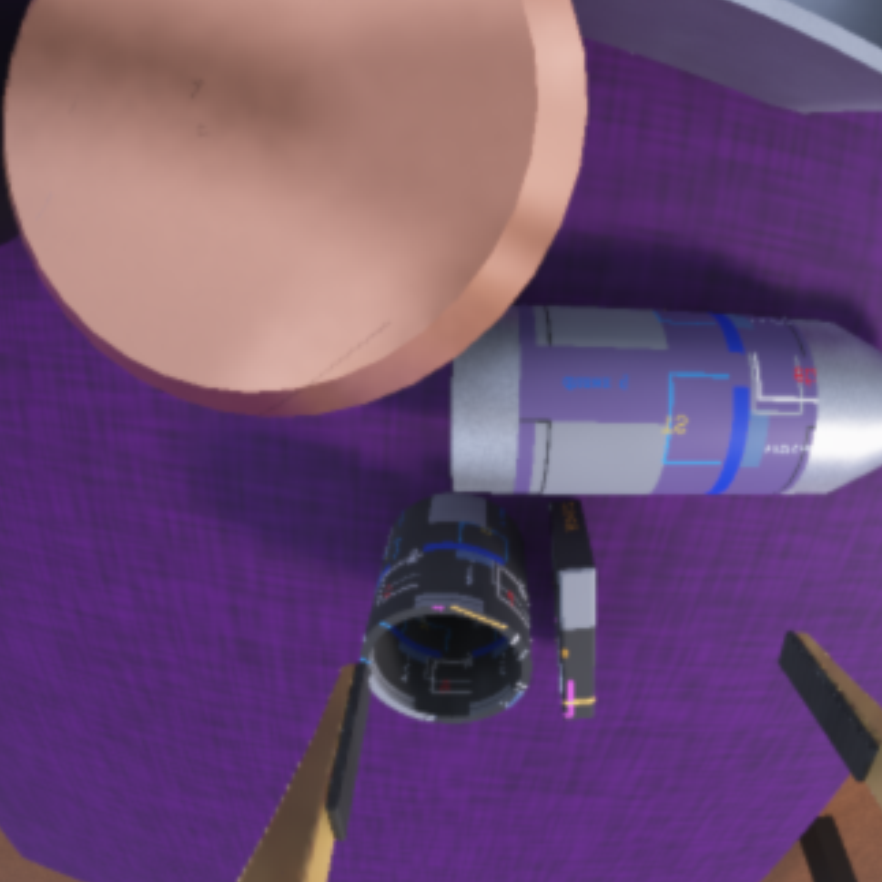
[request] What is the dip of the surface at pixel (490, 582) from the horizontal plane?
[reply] 90 deg
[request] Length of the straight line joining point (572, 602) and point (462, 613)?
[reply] 0.04 metres
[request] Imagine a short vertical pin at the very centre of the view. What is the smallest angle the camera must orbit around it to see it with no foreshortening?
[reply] 64 deg
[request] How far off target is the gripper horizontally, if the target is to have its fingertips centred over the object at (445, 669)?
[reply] 0.06 metres
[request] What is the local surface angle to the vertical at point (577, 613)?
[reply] 90 deg
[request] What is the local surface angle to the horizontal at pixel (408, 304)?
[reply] 0 deg
